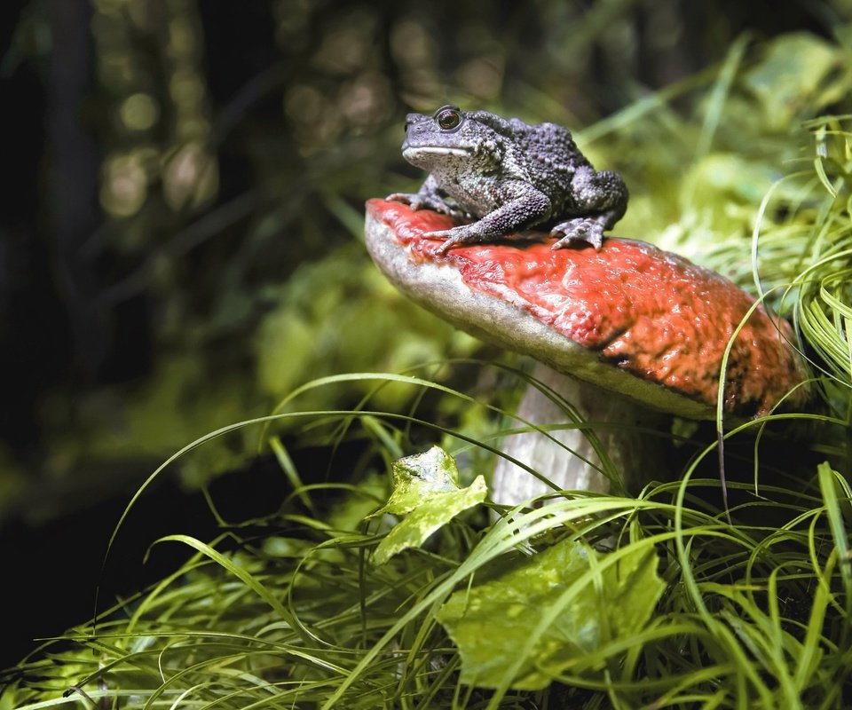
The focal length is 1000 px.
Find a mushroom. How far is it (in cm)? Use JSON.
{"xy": [593, 342], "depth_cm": 29.5}
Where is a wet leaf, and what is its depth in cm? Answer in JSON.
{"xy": [549, 613], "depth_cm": 25.7}
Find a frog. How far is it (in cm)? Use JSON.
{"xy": [508, 179], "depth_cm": 33.9}
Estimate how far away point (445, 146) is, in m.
0.330
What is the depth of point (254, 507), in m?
0.485
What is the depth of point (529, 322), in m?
0.299
